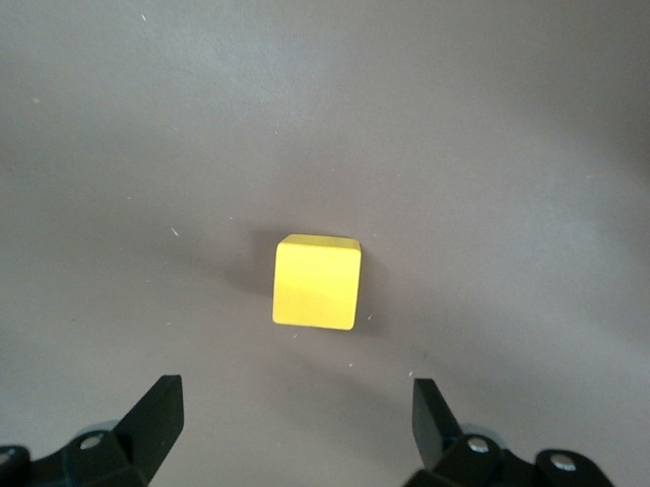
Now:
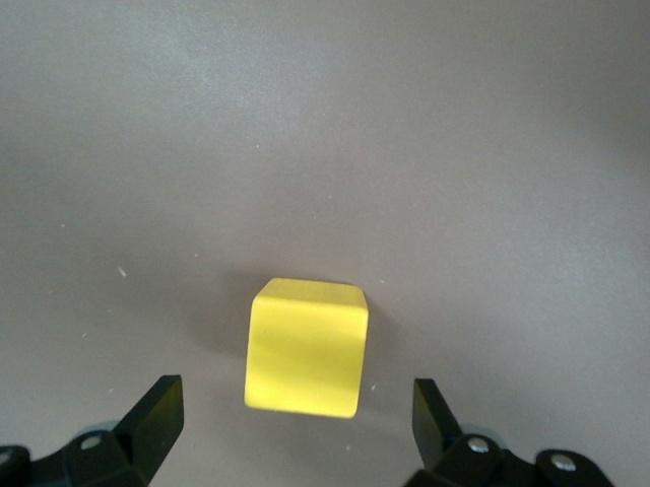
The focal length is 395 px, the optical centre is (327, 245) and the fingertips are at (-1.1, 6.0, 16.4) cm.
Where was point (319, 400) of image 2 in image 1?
[326, 317]
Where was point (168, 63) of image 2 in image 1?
[206, 69]
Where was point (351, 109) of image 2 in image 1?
[348, 101]
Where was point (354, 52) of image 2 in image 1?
[350, 56]
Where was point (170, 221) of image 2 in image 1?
[210, 192]
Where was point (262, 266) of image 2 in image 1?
[282, 225]
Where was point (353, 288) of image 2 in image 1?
[352, 241]
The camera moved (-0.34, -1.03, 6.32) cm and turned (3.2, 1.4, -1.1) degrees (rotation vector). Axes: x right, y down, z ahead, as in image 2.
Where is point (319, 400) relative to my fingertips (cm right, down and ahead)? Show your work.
In image 1: (326, 317)
Lens distortion: small
Corrected for the turn = (326, 317) rotated by (-3.2, -1.4, 1.1) degrees = (315, 340)
Parallax in y = 340 − 400 = -60 px
Pixels from centre = 340 − 245 = 95 px
Depth = (focal length × move down − pixels from centre × move ahead) ÷ parallax = (395 × (-1.03) − 95 × 6.32) ÷ (-60) = (-406.85 − 600.4) ÷ (-60) = -1007.25 ÷ (-60) = 16.8 cm
Right of the camera = (x − centre x) × depth ÷ focal length = (319 − 327) × 16.8 ÷ 395 = -0.3 cm
Down from the camera = (y − centre y) × depth ÷ focal length = (400 − 245) × 16.8 ÷ 395 = 6.6 cm
Offset = (right, down, depth) − fingertips = (-0.3, 6.6, 16.8) − (-1.1, 6.0, 16.4) = (0.8, 0.6, 0.4) cm
Between the fingers? yes
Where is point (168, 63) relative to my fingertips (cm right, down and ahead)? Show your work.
In image 1: (206, 69)
Lens distortion: small
Corrected for the turn = (206, 69) rotated by (-3.2, -1.4, 1.1) degrees = (201, 91)
Parallax in x = 201 − 168 = 33 px
Pixels from centre = 201 − 327 = -126 px
Depth = (focal length × move right − pixels from centre × move ahead) ÷ parallax = (395 × (-0.34) − (-126) × 6.32) ÷ 33 = (-134.3 − (-796.32)) ÷ 33 = 662.02 ÷ 33 = 20.1 cm
Right of the camera ≈ -8.2 cm
Down from the camera ≈ -9.4 cm
Offset = (right, down, depth) − fingertips = (-8.2, -9.4, 20.1) − (-1.1, 6.0, 16.4) = (-7.1, -15.4, 3.7) cm
Between the fingers? no
